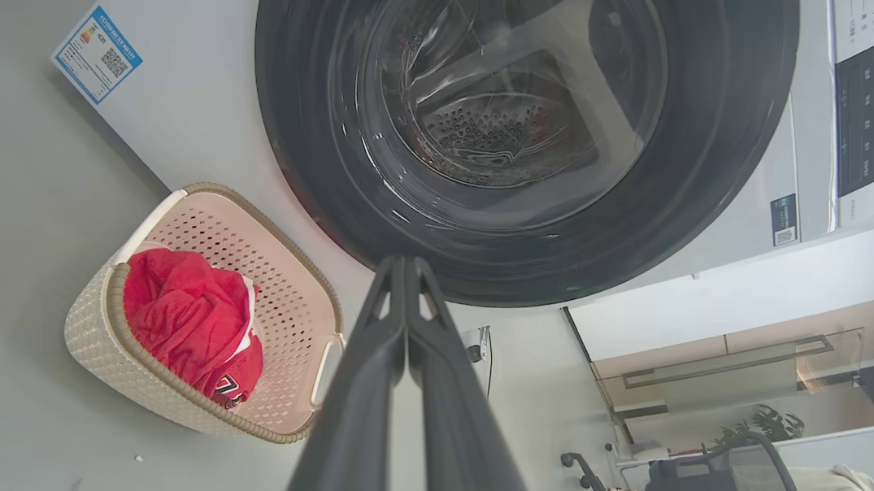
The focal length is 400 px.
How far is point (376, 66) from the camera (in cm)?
39.4
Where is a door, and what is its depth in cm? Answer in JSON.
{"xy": [723, 116], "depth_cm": 31.8}
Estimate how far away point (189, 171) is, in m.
0.467
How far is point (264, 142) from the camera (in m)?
0.428
